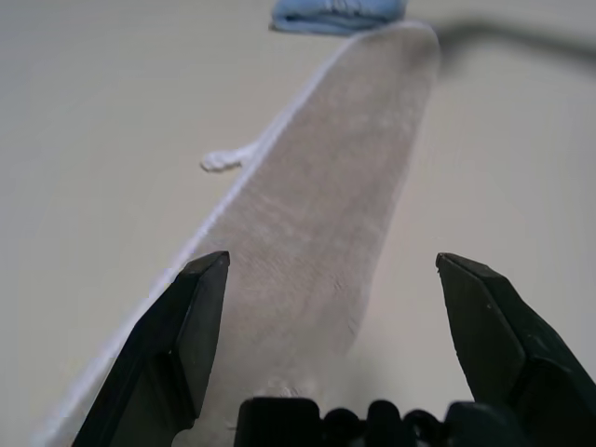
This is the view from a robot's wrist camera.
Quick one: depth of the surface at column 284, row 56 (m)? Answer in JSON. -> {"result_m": 0.427}
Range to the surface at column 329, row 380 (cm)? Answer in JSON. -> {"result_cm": 19.2}
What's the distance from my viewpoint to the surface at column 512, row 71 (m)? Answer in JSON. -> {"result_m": 0.399}
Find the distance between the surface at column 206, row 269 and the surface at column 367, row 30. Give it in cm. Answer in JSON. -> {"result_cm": 43.5}
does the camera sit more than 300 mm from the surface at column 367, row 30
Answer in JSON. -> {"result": true}
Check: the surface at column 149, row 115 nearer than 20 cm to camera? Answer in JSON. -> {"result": false}
